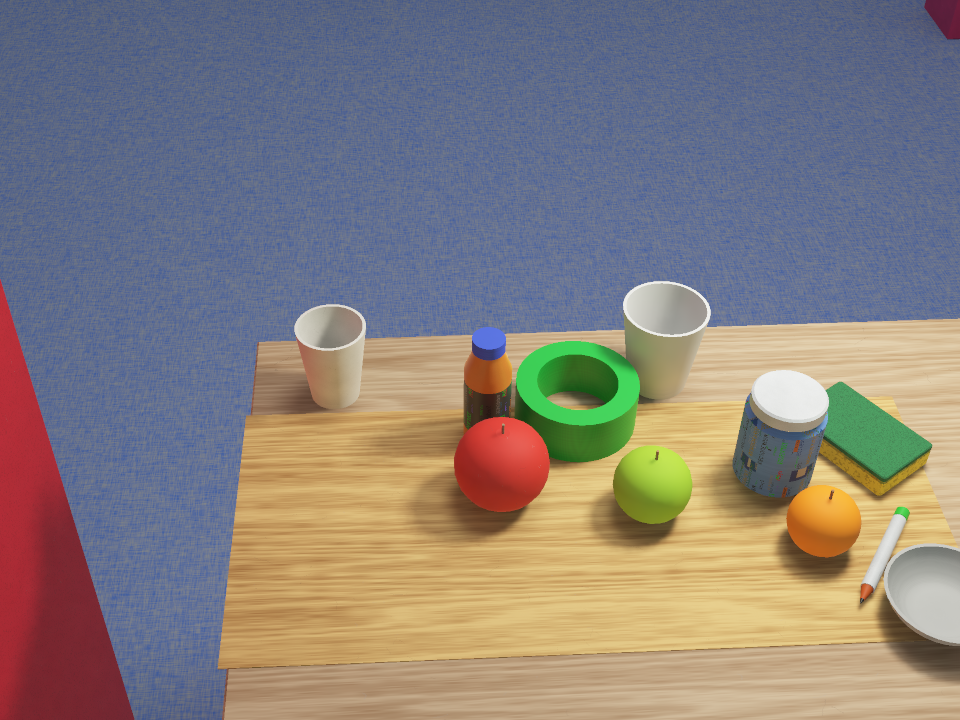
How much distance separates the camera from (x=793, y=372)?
110.4cm

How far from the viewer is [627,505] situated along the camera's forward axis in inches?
42.35

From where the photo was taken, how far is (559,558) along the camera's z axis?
1.071 metres

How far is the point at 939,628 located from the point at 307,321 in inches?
24.22

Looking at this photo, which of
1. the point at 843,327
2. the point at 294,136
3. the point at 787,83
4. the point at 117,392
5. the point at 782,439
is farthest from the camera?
the point at 787,83

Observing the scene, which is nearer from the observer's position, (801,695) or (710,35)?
(801,695)

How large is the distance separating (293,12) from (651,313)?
97.32 inches

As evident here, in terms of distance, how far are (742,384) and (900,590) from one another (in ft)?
0.898

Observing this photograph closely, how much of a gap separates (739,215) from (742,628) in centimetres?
184.6

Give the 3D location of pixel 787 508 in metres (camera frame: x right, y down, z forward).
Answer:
(0.274, 0.132, 1.117)

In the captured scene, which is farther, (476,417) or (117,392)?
(117,392)

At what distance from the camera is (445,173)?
2.855 meters

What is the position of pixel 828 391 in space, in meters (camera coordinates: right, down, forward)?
(0.332, 0.030, 1.195)

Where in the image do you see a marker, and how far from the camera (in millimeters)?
(883,552), 1066 millimeters

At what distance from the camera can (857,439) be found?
1.147m

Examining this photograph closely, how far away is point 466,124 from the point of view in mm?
3012

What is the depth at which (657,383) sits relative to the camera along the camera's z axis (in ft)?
3.945

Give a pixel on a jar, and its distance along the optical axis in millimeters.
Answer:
[781,433], 1072 millimeters

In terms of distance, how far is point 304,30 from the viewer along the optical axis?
3.351 m
